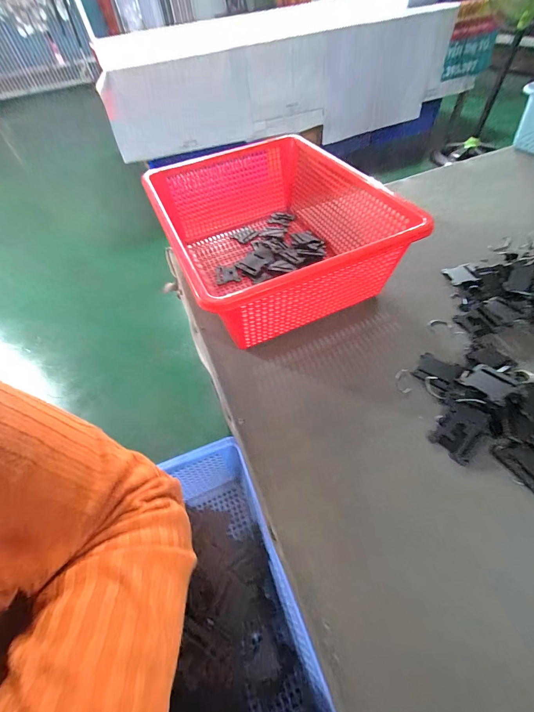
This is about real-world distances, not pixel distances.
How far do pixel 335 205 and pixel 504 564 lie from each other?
521mm

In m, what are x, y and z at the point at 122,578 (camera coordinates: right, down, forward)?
(-0.065, 0.101, 0.129)

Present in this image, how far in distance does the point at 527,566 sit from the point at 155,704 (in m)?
0.310

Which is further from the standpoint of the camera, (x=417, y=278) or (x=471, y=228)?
(x=471, y=228)

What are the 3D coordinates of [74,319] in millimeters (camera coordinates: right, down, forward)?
(-1069, -204, 1582)

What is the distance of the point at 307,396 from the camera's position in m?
0.358

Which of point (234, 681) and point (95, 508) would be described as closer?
point (95, 508)

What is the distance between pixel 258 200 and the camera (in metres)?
0.618

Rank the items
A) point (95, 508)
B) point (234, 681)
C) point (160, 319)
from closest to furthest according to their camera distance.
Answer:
point (95, 508)
point (234, 681)
point (160, 319)

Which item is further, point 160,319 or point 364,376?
point 160,319

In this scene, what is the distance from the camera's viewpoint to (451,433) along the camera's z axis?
0.319 metres

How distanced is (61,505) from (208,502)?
309mm

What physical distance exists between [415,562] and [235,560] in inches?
8.54

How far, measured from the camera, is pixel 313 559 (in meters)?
0.269

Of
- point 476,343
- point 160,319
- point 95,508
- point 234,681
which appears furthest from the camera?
point 160,319

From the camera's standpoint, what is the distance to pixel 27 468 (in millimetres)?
138

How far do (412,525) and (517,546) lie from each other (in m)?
0.089

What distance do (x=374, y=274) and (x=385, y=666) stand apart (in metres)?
0.400

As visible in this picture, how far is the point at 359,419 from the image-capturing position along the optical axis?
33.5 cm

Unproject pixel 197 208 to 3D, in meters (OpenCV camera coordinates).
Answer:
(-0.137, -0.294, 0.565)

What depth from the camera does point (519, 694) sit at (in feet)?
0.689

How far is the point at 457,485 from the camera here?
0.291m

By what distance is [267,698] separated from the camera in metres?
0.304
